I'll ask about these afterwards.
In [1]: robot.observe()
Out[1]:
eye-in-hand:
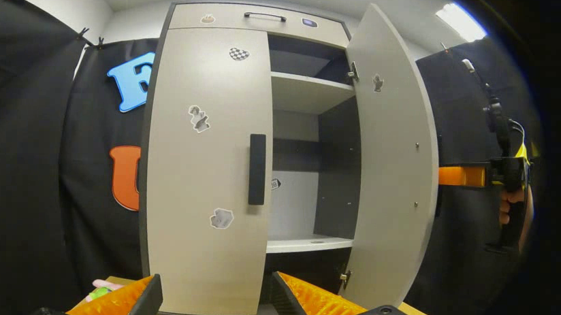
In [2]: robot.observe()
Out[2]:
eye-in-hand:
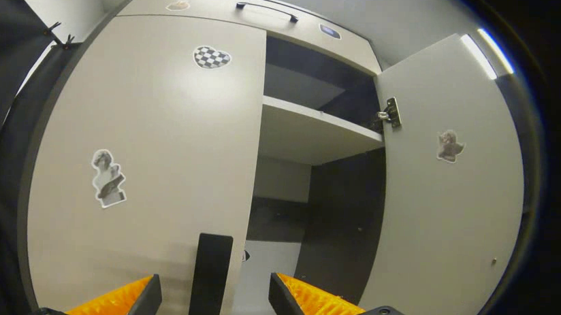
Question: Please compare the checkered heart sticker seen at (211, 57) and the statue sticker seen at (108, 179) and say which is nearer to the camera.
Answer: The statue sticker.

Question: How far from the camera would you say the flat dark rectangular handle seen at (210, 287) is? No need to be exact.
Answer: 0.15 m.

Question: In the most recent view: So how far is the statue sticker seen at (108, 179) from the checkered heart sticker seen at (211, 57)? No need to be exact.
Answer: 0.20 m.

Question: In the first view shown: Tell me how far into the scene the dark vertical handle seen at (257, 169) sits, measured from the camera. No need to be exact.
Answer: 0.39 m.

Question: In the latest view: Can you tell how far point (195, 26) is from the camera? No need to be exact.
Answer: 0.24 m.

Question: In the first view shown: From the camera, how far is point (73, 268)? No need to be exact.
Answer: 0.48 m.

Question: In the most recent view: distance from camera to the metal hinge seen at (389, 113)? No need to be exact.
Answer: 0.32 m.

